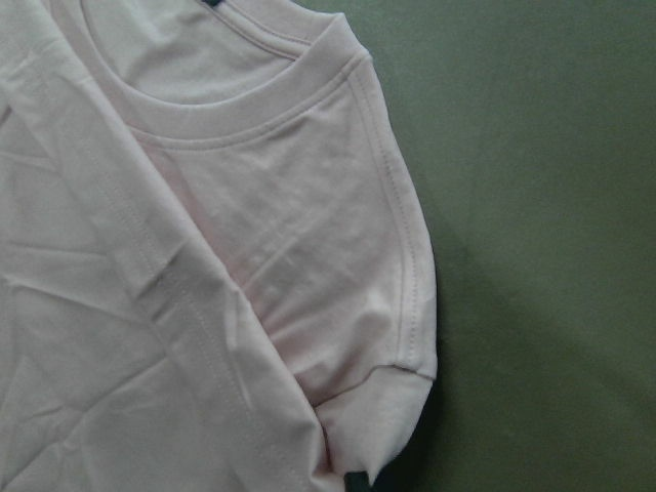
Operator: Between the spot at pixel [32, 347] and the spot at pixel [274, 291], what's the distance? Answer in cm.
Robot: 11.5cm
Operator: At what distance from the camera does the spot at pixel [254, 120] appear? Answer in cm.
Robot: 20.7cm
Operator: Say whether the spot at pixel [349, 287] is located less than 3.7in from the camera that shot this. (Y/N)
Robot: N
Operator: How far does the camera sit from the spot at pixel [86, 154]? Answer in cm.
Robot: 21.5cm
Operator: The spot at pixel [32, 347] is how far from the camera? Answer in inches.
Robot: 8.4in
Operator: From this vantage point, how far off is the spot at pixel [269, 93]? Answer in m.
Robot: 0.207m
